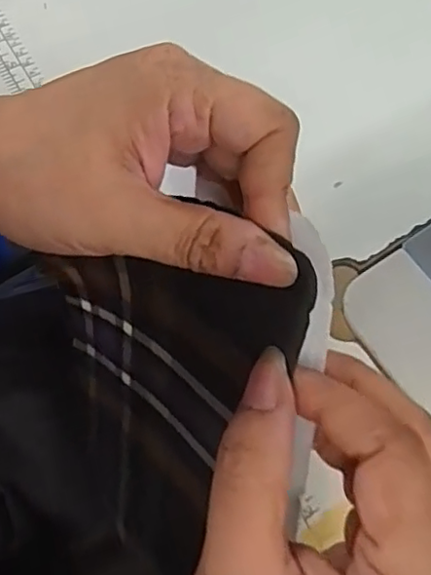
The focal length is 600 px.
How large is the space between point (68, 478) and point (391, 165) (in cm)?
29.9

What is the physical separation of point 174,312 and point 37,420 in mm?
238

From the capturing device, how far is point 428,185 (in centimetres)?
34.3

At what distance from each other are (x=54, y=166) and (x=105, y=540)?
367mm

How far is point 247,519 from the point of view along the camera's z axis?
18.4 centimetres

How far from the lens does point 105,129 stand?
175 mm

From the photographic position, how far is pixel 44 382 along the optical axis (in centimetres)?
43.8

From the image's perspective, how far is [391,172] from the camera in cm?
34.4

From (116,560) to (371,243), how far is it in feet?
0.954

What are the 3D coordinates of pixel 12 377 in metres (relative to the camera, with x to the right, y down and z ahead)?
(-0.146, 0.060, 0.435)

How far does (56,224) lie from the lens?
0.178 m

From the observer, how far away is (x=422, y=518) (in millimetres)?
175

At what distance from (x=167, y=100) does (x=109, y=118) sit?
1.9 centimetres

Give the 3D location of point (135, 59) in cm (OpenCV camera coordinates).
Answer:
(-2.6, -7.3, 17.8)

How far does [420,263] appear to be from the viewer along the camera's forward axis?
32.9 cm

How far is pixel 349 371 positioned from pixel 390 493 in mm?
39

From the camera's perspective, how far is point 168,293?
0.241 metres

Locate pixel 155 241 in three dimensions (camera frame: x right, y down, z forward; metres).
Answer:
(-0.019, -0.015, 0.183)
